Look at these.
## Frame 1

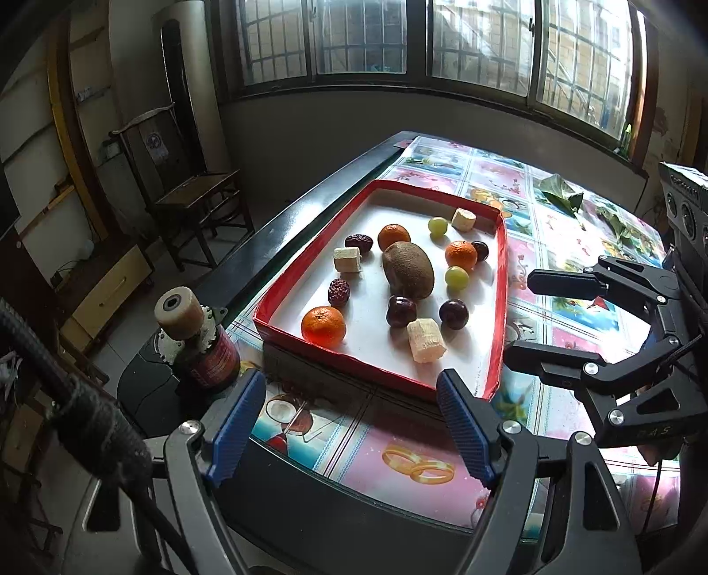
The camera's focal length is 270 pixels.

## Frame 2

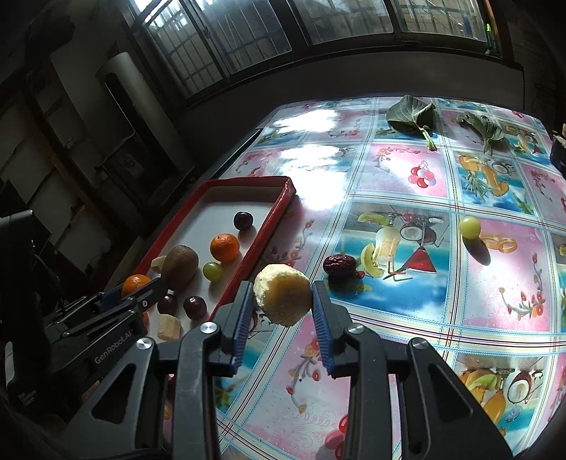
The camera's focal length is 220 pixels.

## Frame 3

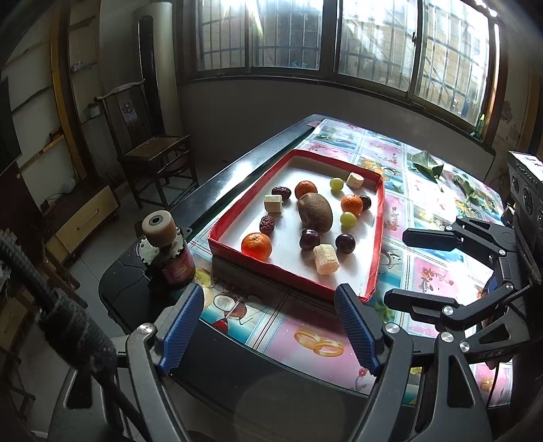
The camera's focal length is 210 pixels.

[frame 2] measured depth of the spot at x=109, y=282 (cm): 123.5
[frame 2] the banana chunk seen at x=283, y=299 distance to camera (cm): 10.5
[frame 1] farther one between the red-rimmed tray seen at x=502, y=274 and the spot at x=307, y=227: spot at x=307, y=227
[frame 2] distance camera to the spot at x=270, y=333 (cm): 18.7
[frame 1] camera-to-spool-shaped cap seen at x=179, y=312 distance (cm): 14.7
